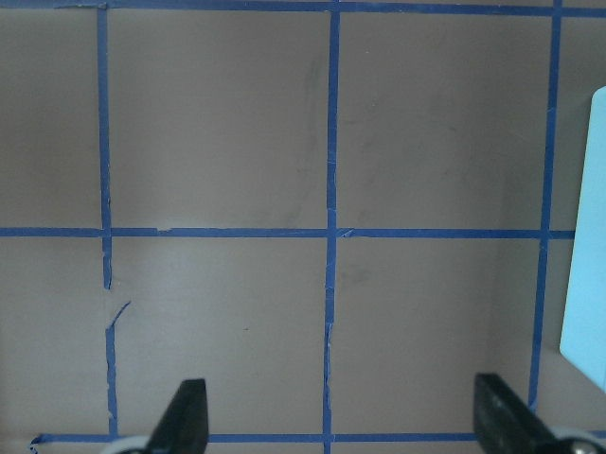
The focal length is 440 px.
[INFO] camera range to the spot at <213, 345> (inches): 19.7
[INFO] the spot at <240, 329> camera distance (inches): 19.6
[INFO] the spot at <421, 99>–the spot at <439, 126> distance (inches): 1.4
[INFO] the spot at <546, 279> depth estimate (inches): 19.7
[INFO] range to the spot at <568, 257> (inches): 19.6
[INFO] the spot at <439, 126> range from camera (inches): 18.8
